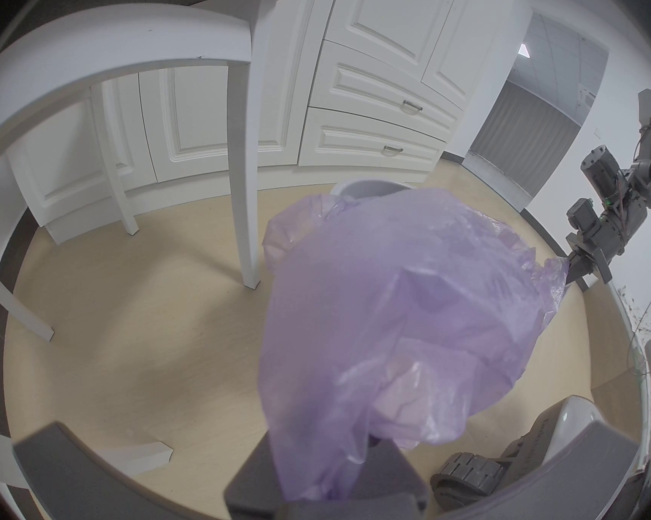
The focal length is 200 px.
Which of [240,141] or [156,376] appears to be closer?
[240,141]

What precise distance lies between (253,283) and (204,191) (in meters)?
0.351

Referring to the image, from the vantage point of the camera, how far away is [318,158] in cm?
59.7

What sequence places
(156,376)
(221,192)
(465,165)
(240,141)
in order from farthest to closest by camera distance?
(465,165), (221,192), (156,376), (240,141)

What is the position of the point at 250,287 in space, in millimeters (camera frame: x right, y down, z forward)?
(-145, 53, 366)

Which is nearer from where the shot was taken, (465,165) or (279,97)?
(279,97)

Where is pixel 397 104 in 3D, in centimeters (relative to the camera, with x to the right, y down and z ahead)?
(24.2, -53.2, 54.6)

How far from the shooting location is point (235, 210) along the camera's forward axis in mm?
240

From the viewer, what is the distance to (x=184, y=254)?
1.244 ft

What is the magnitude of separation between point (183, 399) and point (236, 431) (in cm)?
9.5

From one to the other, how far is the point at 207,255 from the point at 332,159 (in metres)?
0.491

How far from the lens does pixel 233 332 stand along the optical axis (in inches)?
12.03

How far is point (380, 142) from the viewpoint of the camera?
651 mm

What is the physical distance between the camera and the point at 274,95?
15.33 inches

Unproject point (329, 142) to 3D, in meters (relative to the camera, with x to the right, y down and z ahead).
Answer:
(0.013, -0.370, 0.568)

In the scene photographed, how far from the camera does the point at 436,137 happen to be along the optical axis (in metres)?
0.760

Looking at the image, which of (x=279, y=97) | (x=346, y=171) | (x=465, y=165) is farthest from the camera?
(x=465, y=165)

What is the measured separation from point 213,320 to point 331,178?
60.8 centimetres

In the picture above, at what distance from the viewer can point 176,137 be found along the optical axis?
1.131 ft

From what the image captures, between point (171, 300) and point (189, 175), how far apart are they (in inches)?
12.87

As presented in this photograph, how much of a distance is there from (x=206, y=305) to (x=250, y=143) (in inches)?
11.26

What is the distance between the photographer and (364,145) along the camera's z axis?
2.081 feet

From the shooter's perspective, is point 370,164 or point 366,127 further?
point 370,164
